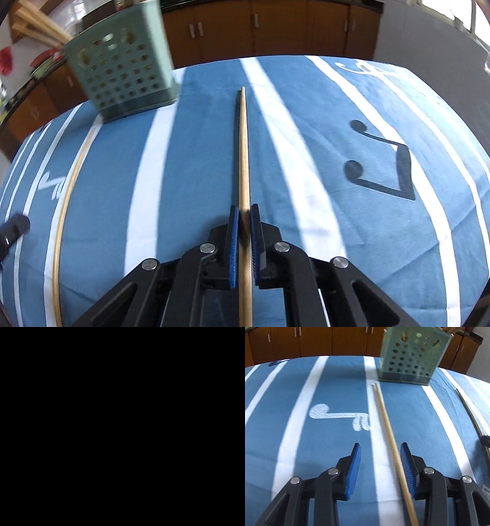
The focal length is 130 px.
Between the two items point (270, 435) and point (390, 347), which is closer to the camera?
point (270, 435)

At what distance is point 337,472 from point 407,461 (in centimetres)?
5.0

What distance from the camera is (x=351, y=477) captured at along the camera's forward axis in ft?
0.277

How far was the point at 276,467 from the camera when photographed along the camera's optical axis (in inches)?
5.44

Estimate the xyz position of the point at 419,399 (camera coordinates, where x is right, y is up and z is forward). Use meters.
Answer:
(0.105, 0.054, 0.247)

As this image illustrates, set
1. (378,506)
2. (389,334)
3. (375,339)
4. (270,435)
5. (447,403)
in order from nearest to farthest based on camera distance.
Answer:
(378,506)
(270,435)
(389,334)
(447,403)
(375,339)

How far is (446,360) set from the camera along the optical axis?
4.328 ft

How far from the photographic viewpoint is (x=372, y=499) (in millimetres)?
132

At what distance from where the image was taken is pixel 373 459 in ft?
0.538

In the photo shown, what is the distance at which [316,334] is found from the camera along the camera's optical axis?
3.347ft

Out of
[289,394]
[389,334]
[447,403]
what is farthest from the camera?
[447,403]

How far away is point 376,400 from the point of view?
9.11 inches

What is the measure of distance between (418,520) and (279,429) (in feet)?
0.761

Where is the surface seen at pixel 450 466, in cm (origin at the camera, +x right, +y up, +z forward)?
(12.1, -6.4, 16.0)

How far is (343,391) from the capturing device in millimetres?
239

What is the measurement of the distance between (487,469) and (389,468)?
190mm

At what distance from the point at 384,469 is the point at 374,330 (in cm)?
135.7

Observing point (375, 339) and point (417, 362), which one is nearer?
point (417, 362)

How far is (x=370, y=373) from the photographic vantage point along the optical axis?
287 millimetres

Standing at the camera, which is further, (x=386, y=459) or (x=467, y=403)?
(x=467, y=403)

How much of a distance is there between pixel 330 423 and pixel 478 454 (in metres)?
0.267

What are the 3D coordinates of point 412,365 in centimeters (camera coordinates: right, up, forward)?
(9.3, 12.8, 24.0)

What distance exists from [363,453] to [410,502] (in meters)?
0.085
